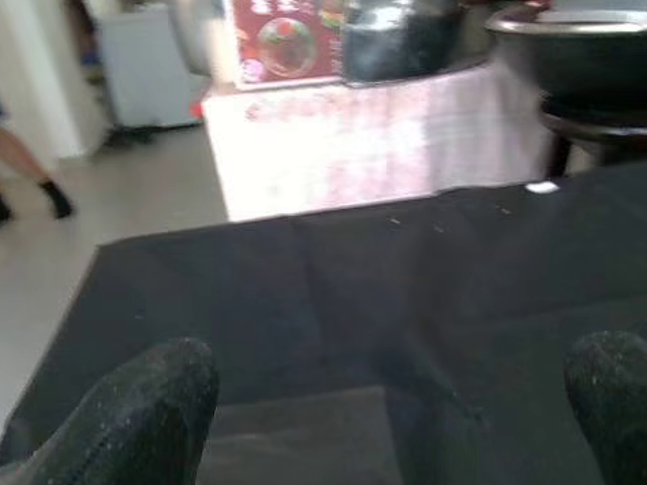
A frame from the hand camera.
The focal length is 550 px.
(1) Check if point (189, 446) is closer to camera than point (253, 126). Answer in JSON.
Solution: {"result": true}
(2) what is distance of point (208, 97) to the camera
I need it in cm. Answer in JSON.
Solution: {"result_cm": 87.9}
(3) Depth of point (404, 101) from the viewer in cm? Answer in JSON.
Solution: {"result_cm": 89.1}
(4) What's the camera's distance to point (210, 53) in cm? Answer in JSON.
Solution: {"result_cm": 90.8}
